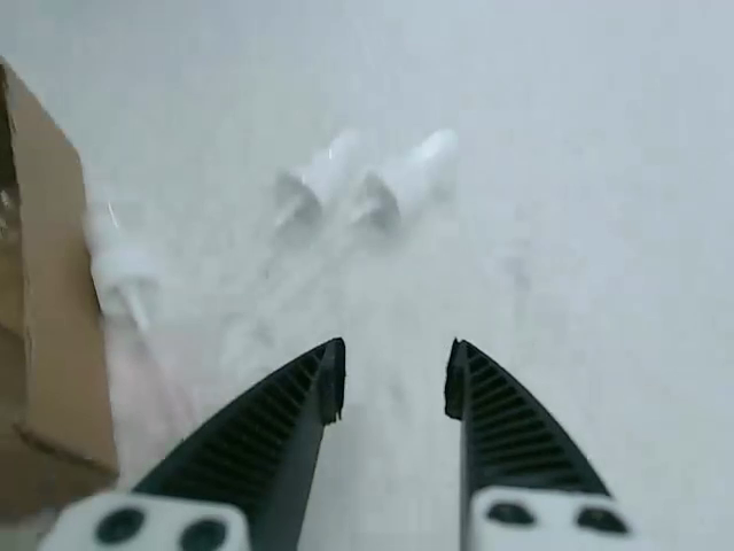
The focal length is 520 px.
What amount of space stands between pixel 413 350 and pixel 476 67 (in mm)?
151

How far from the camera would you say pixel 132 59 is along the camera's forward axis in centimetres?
27.4

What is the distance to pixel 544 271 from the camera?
0.23 meters

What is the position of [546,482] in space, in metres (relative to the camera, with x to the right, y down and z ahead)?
(0.028, 0.034, 0.086)

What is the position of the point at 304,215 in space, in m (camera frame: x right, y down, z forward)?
(-0.032, -0.027, 0.233)

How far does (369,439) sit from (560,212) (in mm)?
131

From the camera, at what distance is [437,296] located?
0.22 metres

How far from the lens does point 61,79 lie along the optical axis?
270 millimetres

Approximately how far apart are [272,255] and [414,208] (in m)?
0.07

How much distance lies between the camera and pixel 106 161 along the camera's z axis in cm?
24.7

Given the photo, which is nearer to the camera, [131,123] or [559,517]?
[559,517]

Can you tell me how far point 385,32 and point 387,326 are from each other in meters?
0.16

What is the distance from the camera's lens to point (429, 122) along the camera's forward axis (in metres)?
0.25

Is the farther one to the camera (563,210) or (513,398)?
(563,210)

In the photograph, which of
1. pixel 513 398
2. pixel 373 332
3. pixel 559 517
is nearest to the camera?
pixel 559 517

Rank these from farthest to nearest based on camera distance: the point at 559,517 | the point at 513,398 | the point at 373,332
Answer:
the point at 373,332 → the point at 513,398 → the point at 559,517

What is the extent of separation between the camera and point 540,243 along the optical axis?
23.2 cm

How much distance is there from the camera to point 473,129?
25.2 cm

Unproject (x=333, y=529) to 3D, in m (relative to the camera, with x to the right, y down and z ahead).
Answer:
(-0.015, 0.091, 0.186)

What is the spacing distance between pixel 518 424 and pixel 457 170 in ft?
0.53

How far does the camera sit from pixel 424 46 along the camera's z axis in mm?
270

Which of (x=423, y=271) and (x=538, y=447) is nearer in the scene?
(x=538, y=447)
